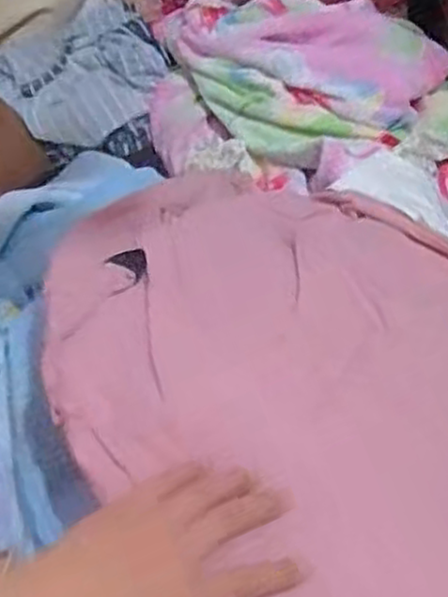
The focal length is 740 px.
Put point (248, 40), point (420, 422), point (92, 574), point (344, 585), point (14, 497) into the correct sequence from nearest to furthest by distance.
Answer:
1. point (92, 574)
2. point (344, 585)
3. point (420, 422)
4. point (14, 497)
5. point (248, 40)

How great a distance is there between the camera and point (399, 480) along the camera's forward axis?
1.661 ft

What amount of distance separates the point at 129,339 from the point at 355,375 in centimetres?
16.2

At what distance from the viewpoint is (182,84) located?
962 millimetres

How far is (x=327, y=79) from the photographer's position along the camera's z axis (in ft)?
2.839

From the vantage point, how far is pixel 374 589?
0.466m

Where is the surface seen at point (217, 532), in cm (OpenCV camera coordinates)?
(-0.2, 12.9, 44.9)

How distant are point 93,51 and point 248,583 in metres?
0.765

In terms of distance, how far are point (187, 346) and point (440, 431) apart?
0.189 meters

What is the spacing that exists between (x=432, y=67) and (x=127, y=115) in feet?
1.337

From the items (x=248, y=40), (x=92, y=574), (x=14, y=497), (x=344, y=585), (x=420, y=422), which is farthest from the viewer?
(x=248, y=40)

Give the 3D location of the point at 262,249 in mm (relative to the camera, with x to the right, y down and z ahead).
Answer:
(31, -40, 601)

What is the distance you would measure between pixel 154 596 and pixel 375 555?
138 mm

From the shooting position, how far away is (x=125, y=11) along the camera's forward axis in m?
1.042

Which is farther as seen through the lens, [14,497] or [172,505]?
[14,497]

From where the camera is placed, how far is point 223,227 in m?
0.612

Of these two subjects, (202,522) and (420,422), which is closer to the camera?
(202,522)

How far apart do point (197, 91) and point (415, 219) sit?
0.387 metres

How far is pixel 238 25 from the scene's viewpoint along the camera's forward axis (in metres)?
0.905

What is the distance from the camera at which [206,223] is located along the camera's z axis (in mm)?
615

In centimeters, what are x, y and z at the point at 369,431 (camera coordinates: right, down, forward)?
(10.0, 8.9, 51.8)

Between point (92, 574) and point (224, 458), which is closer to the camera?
point (92, 574)

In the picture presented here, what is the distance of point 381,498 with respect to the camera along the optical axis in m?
0.496
